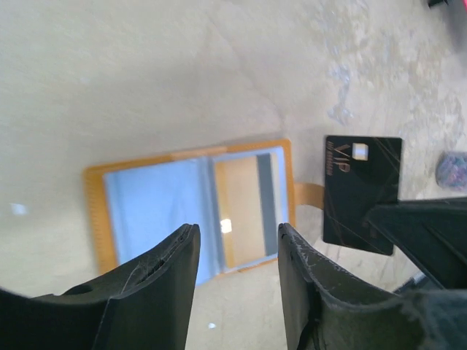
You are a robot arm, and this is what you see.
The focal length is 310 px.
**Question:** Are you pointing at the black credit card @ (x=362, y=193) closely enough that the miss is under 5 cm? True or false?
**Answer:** false

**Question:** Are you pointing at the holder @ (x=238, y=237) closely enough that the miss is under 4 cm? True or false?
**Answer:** false

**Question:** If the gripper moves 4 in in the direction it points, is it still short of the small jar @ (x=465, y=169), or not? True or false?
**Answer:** true

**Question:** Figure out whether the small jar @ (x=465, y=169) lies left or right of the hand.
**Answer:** right

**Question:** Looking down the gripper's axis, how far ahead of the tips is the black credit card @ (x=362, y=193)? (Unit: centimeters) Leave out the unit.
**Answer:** 6.0

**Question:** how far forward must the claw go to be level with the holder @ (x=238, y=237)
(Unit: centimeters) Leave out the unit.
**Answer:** 5.6

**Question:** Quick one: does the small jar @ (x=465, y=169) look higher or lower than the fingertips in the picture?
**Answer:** higher

